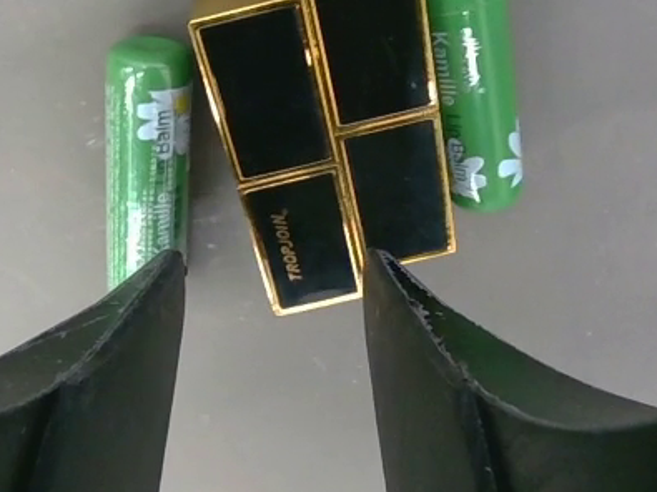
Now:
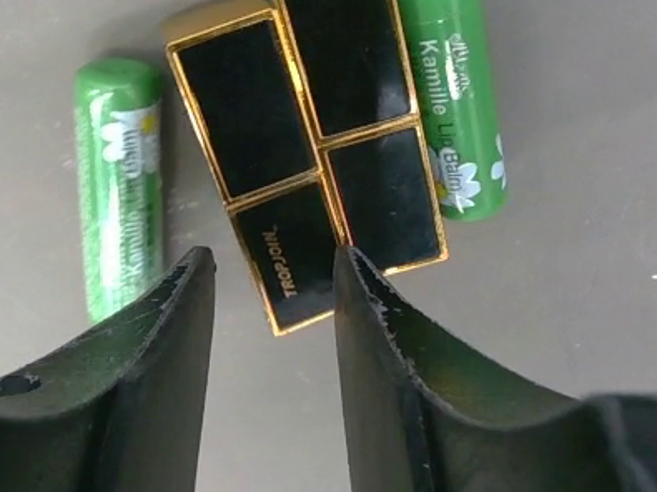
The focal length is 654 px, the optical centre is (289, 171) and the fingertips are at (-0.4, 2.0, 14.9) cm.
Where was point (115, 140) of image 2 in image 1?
[151, 119]
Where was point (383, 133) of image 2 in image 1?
[401, 124]
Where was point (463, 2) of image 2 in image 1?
out of view
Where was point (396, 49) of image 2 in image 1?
[420, 39]
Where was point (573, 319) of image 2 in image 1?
[586, 308]
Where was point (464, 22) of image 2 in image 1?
[489, 14]
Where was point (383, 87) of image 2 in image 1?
[404, 77]
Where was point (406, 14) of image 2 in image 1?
[432, 4]
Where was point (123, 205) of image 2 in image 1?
[153, 186]
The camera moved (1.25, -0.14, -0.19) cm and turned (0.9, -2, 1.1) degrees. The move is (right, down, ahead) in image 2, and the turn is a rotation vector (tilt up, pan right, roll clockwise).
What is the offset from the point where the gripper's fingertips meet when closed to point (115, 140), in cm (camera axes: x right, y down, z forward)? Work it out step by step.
Same point in image 1: (151, 119)
Lens distortion: small
With the camera's turn undone = (151, 119) rotated by (-0.9, 2, -1.1) degrees = (174, 132)
Disparity in x = 174 - 115 = 59 px
Pixels from centre = 174 - 289 = -115 px
Depth = (focal length * move right - pixels from centre * move ahead) / disparity = (654 * 1.25 - (-115) * (-0.19)) / 59 = (817.5 - 21.85) / 59 = 795.65 / 59 = 13.5 cm
Right of the camera = (x - centre x) * depth / focal length = (115 - 289) * 13.5 / 654 = -3.6 cm
Down from the camera = (y - centre y) * depth / focal length = (140 - 171) * 13.5 / 654 = -0.6 cm
From the fingertips = (right, down, depth) - fingertips = (-3.6, -0.6, 13.5) - (-0.4, 2.0, 14.9) = (-3.2, -2.6, -1.4) cm
Between the fingers? no
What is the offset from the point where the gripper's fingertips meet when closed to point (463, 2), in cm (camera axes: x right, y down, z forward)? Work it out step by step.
Same point in image 1: out of view, so can't triangulate
Depth ≈ 13.2 cm
Right of the camera = (x - centre x) * depth / focal length = (463 - 289) * 13.2 / 654 = 3.5 cm
Down from the camera = (y - centre y) * depth / focal length = (2 - 171) * 13.2 / 654 = -3.4 cm
From the fingertips = (right, down, depth) - fingertips = (3.5, -3.4, 13.2) - (-0.4, 2.0, 14.9) = (3.9, -5.4, -1.7) cm
Between the fingers? no
